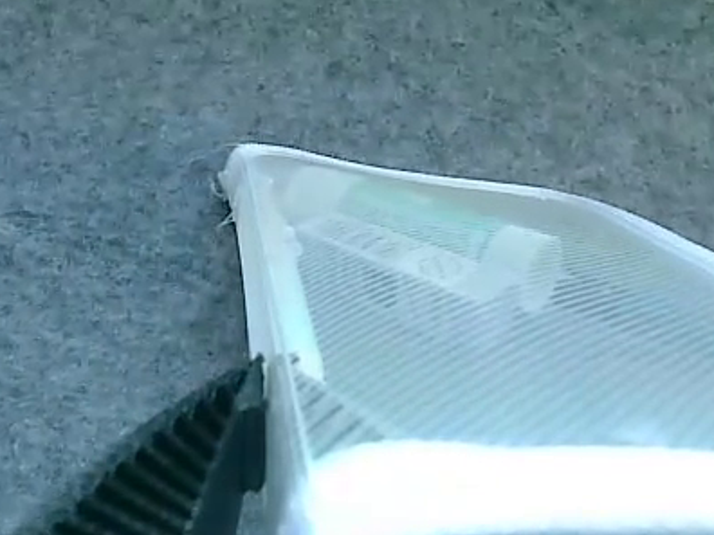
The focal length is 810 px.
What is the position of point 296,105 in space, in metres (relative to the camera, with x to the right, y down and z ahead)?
(-0.022, -0.058, 0.291)

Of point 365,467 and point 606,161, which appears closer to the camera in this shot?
point 365,467

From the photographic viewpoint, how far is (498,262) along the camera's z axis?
0.860 feet

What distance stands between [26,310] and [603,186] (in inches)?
8.11

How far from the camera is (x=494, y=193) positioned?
290 millimetres

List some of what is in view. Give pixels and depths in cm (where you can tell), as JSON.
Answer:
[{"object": "white stick", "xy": [430, 238], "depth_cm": 26.0}, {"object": "pouch", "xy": [529, 355]}]

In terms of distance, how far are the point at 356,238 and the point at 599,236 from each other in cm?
8.8

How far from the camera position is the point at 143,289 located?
0.263 meters

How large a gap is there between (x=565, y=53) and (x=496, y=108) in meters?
0.038

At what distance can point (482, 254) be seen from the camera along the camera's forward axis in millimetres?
262

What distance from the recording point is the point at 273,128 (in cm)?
28.7

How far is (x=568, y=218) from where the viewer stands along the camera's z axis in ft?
0.940

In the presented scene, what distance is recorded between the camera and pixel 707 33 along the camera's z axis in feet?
1.097

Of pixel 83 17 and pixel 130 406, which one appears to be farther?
pixel 83 17

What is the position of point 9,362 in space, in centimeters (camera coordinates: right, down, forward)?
(-10.9, 3.0, 24.9)

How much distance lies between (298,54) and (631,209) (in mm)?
133

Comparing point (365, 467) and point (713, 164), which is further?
point (713, 164)

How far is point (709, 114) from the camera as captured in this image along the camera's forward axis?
1.060ft
